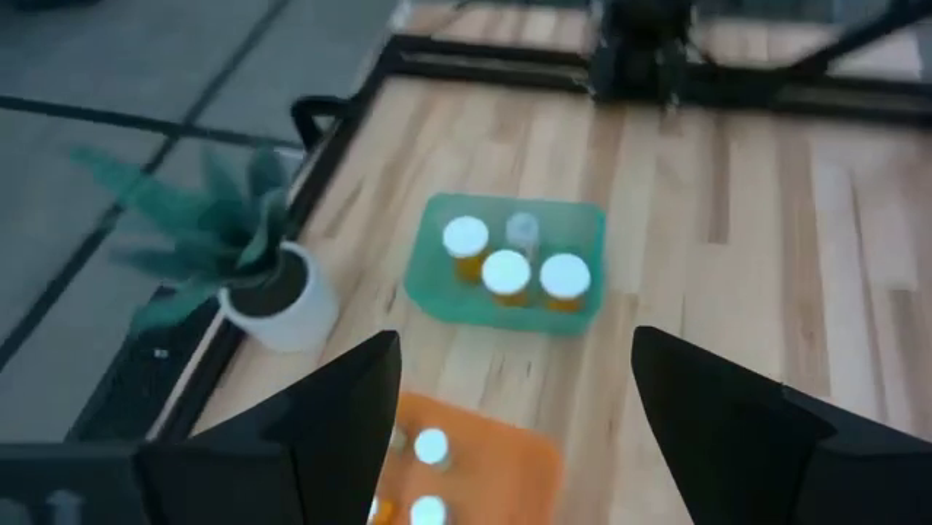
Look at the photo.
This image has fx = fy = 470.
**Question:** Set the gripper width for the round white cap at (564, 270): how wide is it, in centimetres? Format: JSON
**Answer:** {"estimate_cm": 4.5}

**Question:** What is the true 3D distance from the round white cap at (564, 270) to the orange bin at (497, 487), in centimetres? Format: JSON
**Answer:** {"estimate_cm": 20.4}

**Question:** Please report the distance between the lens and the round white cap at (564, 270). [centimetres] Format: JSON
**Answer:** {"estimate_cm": 44.1}

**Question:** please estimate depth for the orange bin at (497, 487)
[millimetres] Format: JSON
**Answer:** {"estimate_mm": 416}

